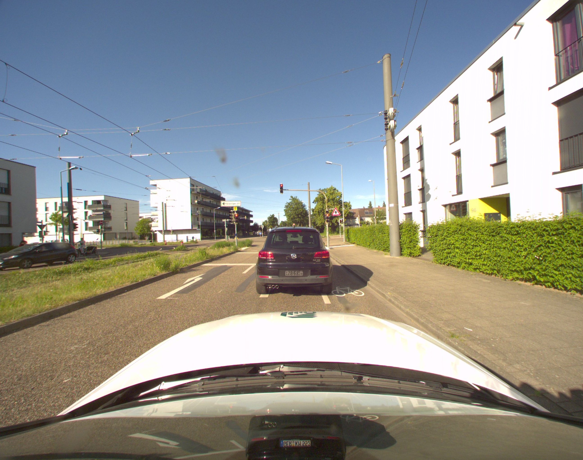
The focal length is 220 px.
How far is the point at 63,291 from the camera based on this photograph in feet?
17.7

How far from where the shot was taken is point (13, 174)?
2044cm

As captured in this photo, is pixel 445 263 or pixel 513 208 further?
pixel 513 208

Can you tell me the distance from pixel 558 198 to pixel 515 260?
441 cm

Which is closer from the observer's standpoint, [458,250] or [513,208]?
[458,250]

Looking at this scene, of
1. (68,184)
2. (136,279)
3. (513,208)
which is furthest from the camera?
(68,184)

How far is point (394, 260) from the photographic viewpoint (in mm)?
9402

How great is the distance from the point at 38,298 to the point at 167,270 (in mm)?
3103

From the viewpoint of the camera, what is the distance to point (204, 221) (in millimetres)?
64000

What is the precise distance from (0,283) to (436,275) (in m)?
14.0

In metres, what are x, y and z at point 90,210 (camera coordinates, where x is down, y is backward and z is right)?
(-4.83, -59.03, -55.47)

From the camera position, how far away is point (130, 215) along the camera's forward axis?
6786 cm

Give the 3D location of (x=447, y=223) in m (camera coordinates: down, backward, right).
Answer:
(-0.18, -7.61, 5.30)

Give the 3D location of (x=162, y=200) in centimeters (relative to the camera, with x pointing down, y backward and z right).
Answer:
(-726, -5709, -3478)

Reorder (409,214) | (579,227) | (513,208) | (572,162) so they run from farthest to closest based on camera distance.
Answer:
1. (409,214)
2. (513,208)
3. (572,162)
4. (579,227)

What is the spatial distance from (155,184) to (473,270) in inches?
2645

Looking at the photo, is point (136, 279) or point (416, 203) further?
point (416, 203)

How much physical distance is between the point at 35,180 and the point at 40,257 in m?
15.4

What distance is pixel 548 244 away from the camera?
4.51 metres

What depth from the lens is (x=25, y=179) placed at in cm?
2126

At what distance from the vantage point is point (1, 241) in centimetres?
1947

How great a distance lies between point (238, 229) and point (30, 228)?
54347 mm

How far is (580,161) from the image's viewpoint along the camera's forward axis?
22.2 feet
